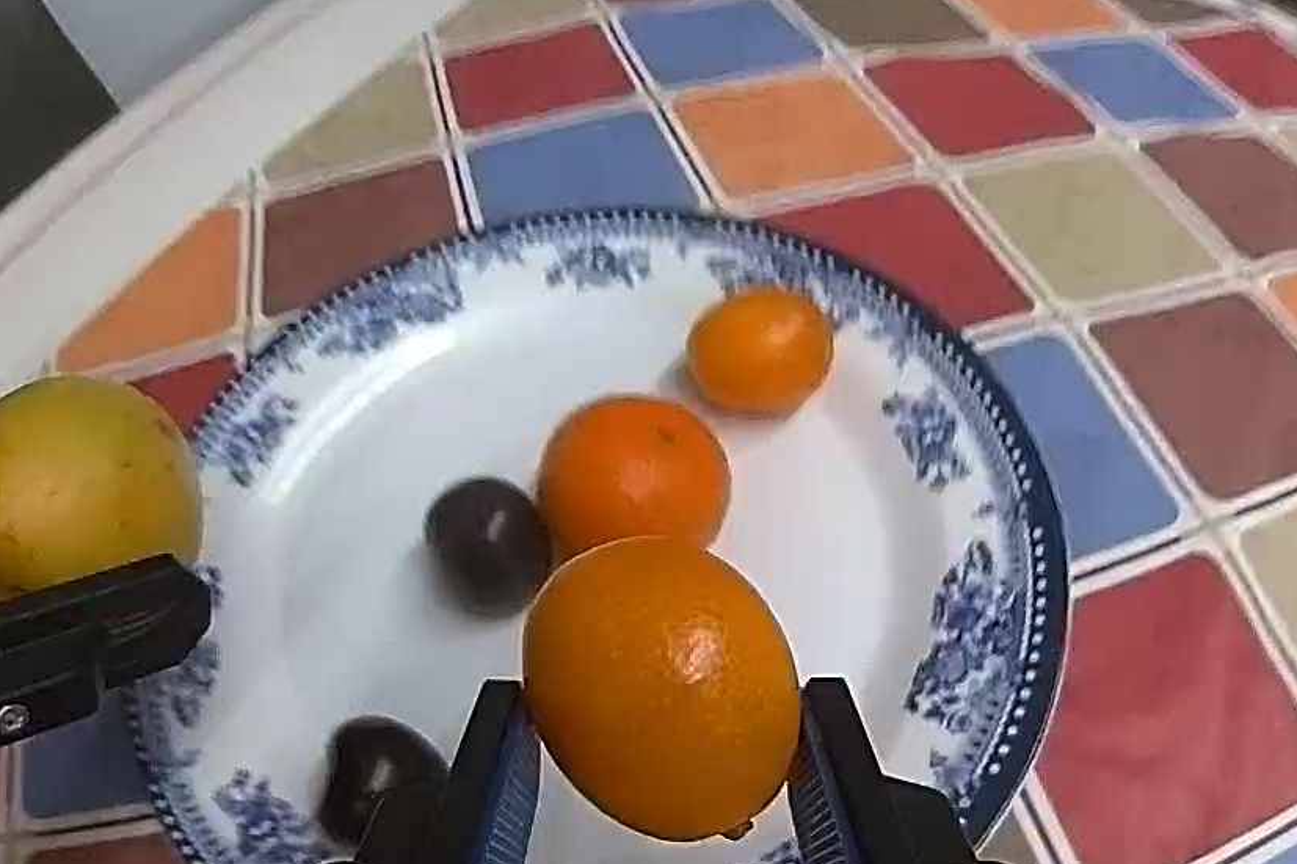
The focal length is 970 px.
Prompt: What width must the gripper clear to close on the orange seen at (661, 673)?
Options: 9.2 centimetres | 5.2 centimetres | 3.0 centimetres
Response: 3.0 centimetres

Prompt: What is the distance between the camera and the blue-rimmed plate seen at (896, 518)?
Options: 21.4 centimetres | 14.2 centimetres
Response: 21.4 centimetres

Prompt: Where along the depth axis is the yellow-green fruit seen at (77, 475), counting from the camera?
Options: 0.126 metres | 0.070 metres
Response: 0.126 metres

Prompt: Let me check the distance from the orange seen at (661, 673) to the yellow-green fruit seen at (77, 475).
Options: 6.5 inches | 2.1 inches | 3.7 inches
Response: 3.7 inches

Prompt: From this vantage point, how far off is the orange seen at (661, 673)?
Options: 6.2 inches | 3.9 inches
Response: 3.9 inches

